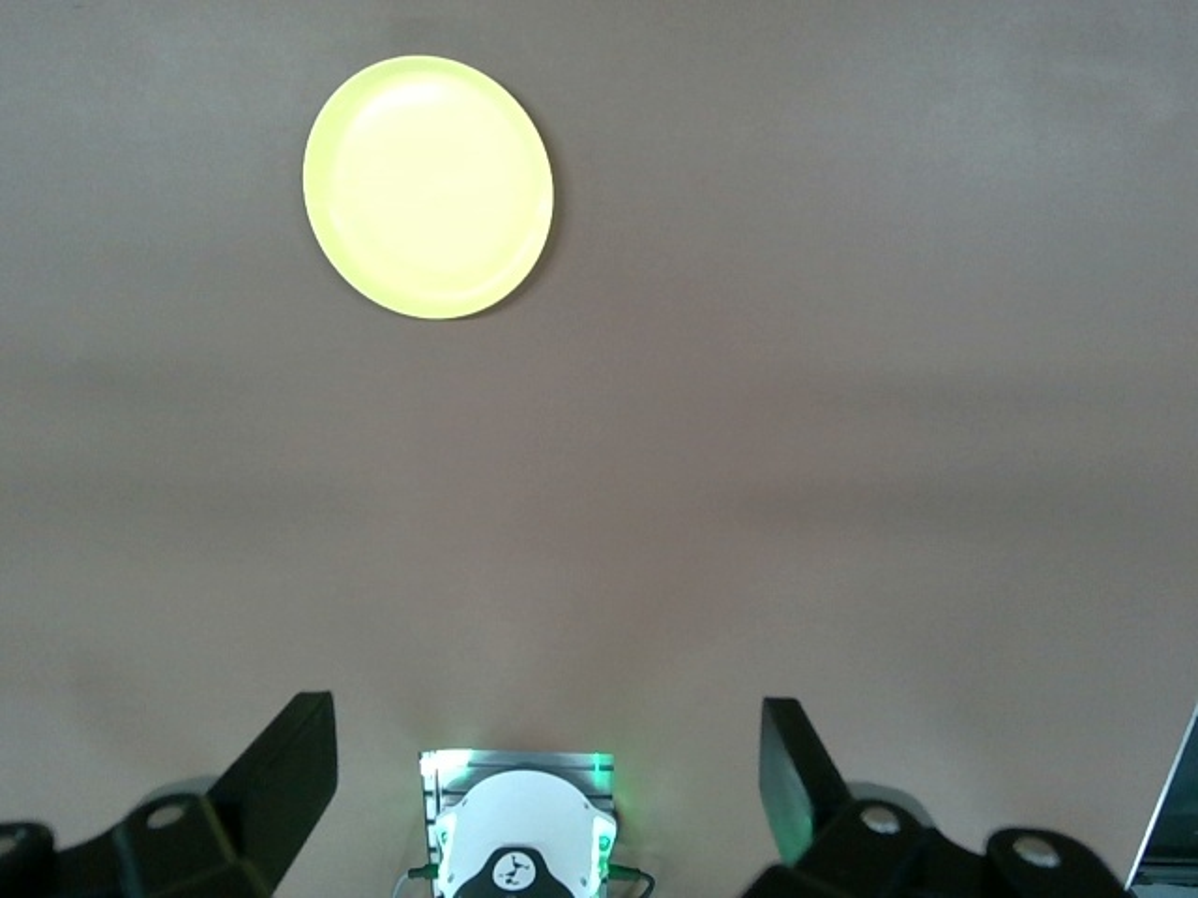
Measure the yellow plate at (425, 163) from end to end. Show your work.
True size ≈ 18.7 cm
Edge pixels: (428, 57), (428, 317)
Size in the image = 317 − 57 = 260 px
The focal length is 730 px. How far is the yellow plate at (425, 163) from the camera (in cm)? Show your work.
Distance from the camera = focal length × true size / size in the image = 730 × 18.7 / 260 = 52.5 cm
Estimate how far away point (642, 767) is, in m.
0.74
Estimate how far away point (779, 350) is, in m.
0.59
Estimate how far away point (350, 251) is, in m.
0.56
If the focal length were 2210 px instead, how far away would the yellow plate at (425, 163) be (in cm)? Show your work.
Distance from the camera = focal length × true size / size in the image = 2210 × 18.7 / 260 = 158.9 cm
